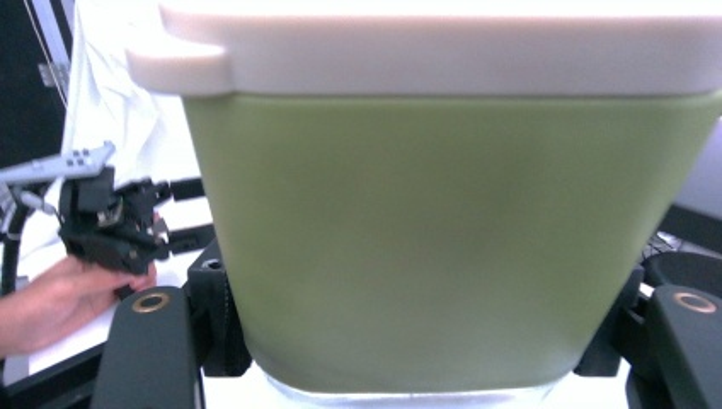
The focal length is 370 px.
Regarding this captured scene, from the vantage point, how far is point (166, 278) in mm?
419

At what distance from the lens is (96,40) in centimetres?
128.4

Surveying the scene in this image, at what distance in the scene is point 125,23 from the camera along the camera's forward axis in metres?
1.324

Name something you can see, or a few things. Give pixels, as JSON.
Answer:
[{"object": "cream-white lid", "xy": [443, 43]}]

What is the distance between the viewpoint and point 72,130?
131.6 cm

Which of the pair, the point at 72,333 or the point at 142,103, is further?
the point at 142,103

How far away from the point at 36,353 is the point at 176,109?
1417mm

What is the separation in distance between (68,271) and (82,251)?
0.023 meters

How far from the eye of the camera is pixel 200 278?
7.3 cm

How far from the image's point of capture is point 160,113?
1509 millimetres

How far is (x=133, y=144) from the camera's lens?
145.9 cm

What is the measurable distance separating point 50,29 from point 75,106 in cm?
25.3

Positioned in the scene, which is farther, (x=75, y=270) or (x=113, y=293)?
(x=113, y=293)

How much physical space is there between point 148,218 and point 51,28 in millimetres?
1367

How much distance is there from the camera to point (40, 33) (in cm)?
123.1

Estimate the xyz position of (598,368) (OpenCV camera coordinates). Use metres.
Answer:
(0.049, 0.034, 0.076)

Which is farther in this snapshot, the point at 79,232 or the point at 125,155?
the point at 125,155

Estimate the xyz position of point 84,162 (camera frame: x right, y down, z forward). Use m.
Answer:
(-0.228, -0.034, 0.303)
